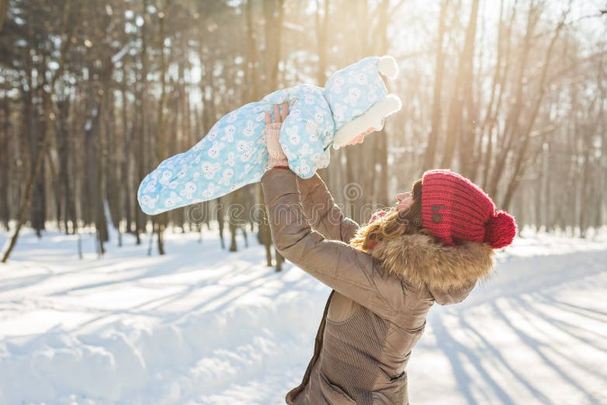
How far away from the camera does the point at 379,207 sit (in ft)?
31.7

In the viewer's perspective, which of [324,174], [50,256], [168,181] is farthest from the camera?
[324,174]

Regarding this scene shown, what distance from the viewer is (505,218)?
1.71 meters

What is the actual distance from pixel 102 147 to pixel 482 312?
10.3m

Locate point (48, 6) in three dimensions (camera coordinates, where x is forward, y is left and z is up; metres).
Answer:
(16.17, 8.64, 6.64)

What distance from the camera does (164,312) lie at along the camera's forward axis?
510 cm

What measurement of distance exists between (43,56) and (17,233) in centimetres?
603

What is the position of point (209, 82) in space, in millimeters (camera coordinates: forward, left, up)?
(19655, 3853, 4943)

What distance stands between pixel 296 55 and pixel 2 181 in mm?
15398

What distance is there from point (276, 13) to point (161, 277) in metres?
5.80

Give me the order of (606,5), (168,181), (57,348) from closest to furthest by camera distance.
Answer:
(168,181), (57,348), (606,5)

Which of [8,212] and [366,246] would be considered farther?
[8,212]

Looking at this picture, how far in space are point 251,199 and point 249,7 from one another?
9.54 meters

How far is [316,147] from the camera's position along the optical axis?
1.81 metres

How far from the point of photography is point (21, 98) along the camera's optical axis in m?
21.2

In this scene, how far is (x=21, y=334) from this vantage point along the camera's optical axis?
155 inches

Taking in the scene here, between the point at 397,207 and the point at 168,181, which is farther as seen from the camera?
the point at 168,181

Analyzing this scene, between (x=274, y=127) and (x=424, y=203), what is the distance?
653 millimetres

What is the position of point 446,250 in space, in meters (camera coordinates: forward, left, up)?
(1.62, -0.49, -0.16)

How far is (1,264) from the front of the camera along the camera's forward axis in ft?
26.1

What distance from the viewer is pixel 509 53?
45.4 feet

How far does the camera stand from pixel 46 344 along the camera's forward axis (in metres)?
3.79

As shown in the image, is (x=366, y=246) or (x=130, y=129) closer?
(x=366, y=246)
